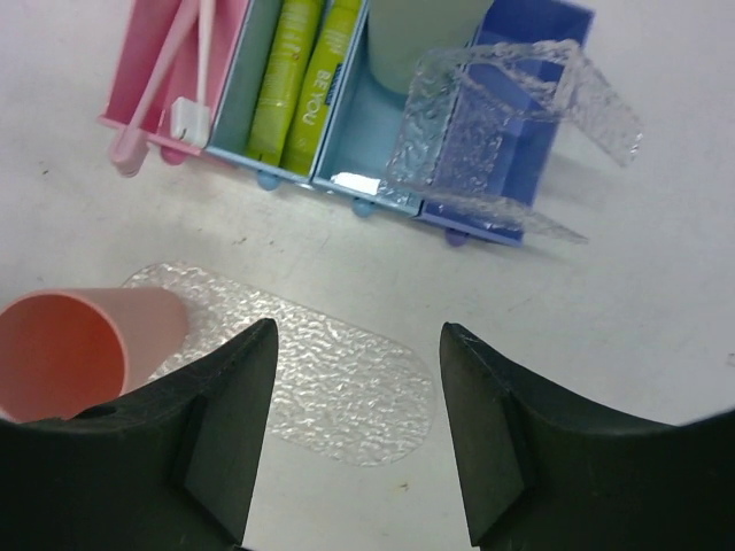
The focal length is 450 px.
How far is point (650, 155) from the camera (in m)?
0.379
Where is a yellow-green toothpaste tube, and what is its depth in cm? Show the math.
Position in the image: (300, 17)
Edge pixels: (264, 73), (301, 83)
Span in the image = √((301 − 264)² + (83 − 73)²) = 38 px
Actual span ≈ 3.0 cm
Depth = focal length × actual span / span in the image = 450 × 3.0 / 38 = 35.5 cm
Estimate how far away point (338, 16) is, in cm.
33.3
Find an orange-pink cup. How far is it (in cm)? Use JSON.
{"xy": [77, 347], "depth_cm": 32.9}
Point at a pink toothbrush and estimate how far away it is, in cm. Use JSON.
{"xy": [129, 149], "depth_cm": 28.4}
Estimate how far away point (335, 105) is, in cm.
30.1
